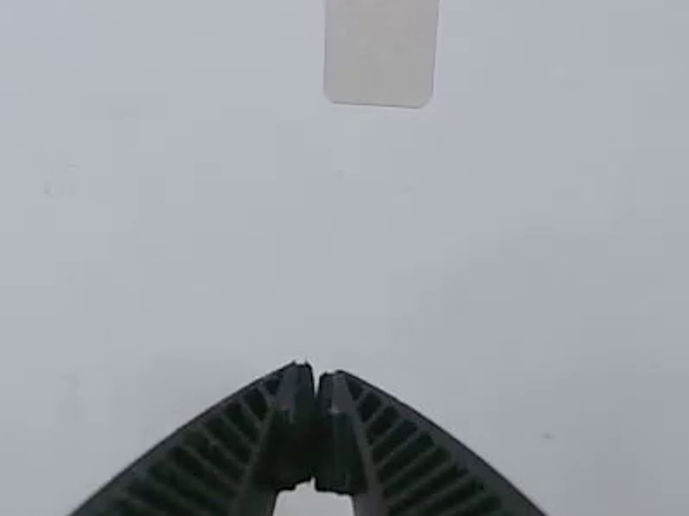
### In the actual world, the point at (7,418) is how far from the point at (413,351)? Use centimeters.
25.0

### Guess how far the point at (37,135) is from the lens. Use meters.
0.418

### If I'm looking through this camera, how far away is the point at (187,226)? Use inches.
17.0

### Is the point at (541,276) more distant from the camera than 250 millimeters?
yes

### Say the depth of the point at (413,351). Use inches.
17.7

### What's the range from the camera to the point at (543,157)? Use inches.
15.9

